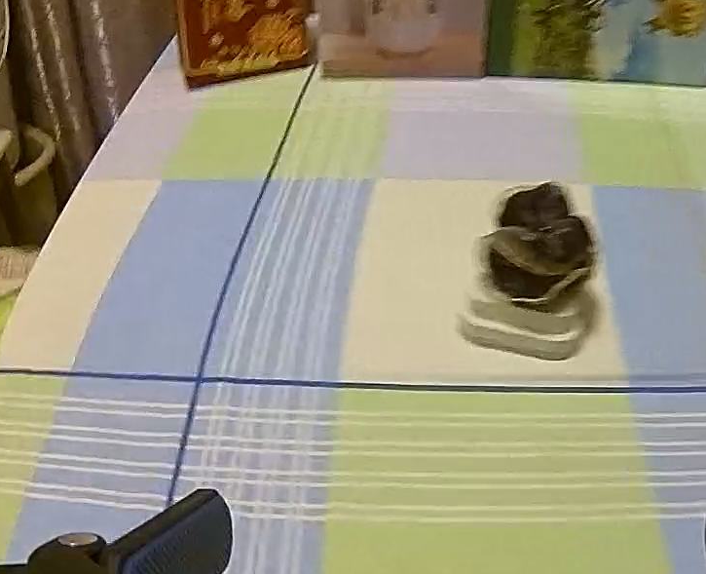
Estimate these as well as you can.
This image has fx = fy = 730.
The camera sees the white case @ x=526, y=326 at a depth of 349 mm.
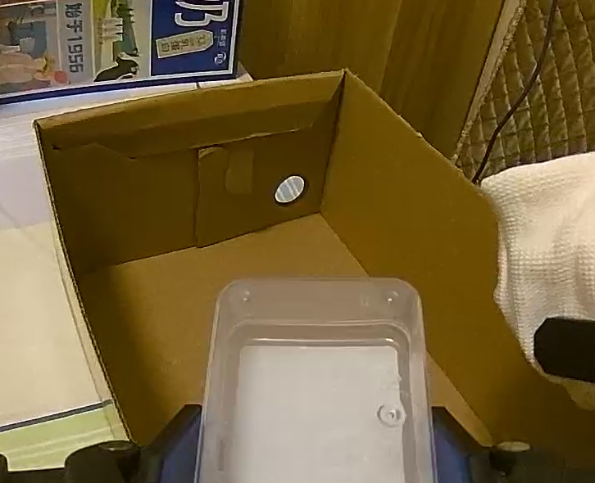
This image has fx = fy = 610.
The camera sees point x=19, y=413 at a depth of 325 mm.
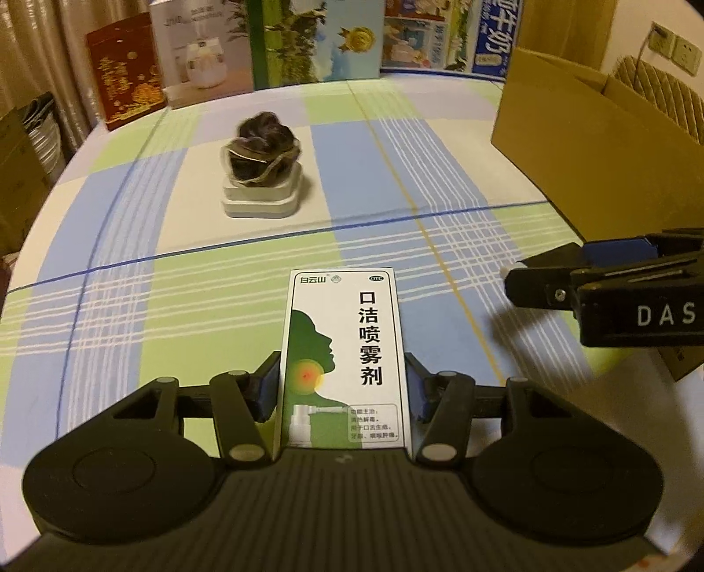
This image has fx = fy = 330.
The camera sees the white-and-green spray box @ x=346, y=352 at a depth of 133 mm.
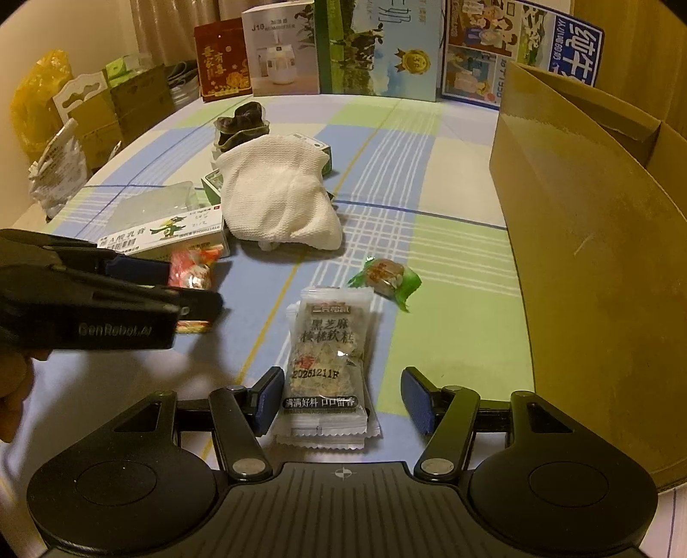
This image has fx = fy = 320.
The camera sees the cardboard box @ x=601, y=241 at a depth of 98 mm.
